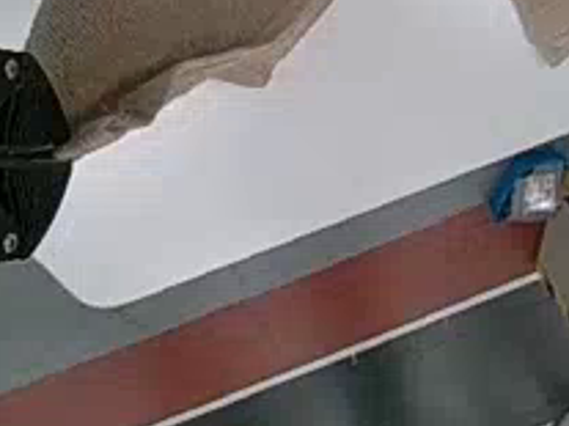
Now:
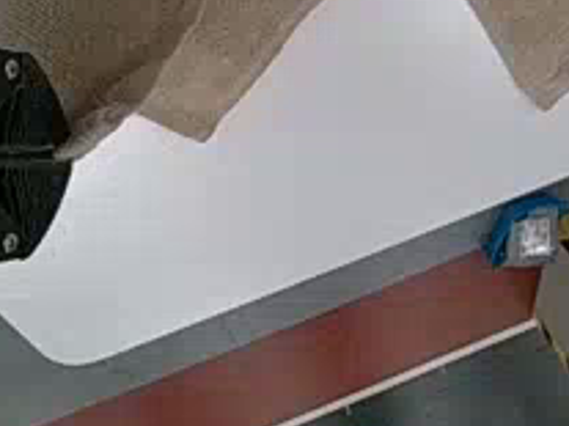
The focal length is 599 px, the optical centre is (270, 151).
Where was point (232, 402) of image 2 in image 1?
[243, 349]
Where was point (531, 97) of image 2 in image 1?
[542, 54]
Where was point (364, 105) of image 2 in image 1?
[389, 62]
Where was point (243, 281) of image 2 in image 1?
[272, 225]
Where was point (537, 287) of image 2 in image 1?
[540, 241]
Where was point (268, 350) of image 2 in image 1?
[278, 300]
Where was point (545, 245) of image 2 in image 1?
[549, 201]
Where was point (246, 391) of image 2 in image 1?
[257, 339]
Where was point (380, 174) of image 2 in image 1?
[402, 126]
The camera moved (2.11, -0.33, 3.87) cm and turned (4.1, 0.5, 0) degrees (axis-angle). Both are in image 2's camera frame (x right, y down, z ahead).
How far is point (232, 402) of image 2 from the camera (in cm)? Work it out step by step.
In image 1: (243, 349)
Lens distortion: small
With the camera's turn undone = (243, 349) rotated by (-4.1, -0.5, 0) degrees = (237, 398)
Shift in x = 237 − 232 = 5 px, too small to triangulate
Depth by eye ≈ 254.6 cm
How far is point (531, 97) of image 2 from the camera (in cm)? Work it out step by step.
In image 1: (542, 54)
Lens distortion: small
With the camera's turn undone = (542, 54) rotated by (-4.1, -0.5, 0) degrees = (533, 98)
Shift in x = 533 − 531 = 2 px, too small to triangulate
Depth by eye ≈ 49.1 cm
